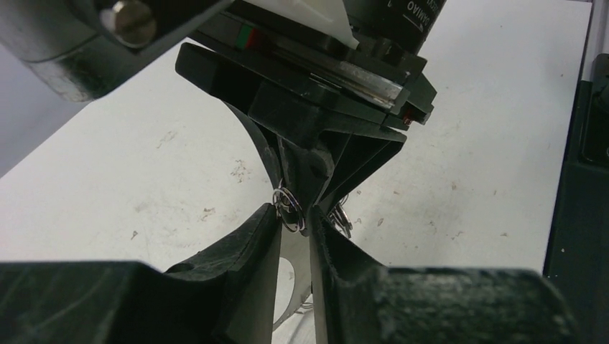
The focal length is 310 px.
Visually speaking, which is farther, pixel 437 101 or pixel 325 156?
pixel 437 101

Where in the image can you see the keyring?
(291, 208)

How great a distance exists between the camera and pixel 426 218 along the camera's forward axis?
1.119 ft

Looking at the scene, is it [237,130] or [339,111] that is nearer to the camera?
[339,111]

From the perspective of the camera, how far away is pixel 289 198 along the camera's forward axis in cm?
14.8

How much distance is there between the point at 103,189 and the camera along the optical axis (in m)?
0.434

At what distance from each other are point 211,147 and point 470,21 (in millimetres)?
476

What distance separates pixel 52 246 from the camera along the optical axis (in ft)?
1.291

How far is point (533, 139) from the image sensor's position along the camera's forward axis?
0.377 m

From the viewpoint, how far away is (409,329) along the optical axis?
2.9 centimetres

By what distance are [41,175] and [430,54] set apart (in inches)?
24.91

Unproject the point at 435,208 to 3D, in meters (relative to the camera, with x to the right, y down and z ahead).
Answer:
(0.148, 0.037, 0.346)

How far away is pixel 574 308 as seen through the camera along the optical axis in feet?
0.900

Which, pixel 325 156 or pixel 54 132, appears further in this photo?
pixel 54 132

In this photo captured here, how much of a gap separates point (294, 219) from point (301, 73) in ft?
0.274

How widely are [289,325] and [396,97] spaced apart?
11.08 inches

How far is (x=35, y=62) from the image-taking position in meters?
0.046

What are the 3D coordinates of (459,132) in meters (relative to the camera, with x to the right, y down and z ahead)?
(0.203, -0.055, 0.398)
